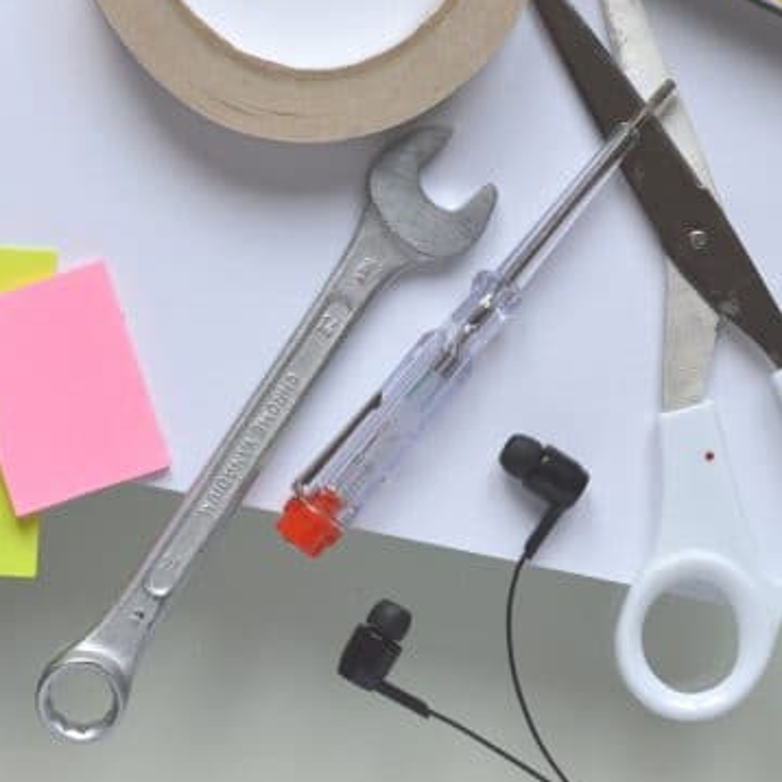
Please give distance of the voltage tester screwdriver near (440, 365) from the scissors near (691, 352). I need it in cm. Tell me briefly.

They're about 6.0cm apart.

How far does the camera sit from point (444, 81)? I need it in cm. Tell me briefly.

Estimated at 57.6cm.

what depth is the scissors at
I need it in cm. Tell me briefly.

59.1cm.

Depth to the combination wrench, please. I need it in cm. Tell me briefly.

I'd say 58.6cm.

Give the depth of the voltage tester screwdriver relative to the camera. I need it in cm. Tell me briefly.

The depth is 58.5cm.

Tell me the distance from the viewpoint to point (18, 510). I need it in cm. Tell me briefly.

Approximately 58.7cm.

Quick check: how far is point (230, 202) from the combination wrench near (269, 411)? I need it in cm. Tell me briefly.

Roughly 5.0cm in a straight line.

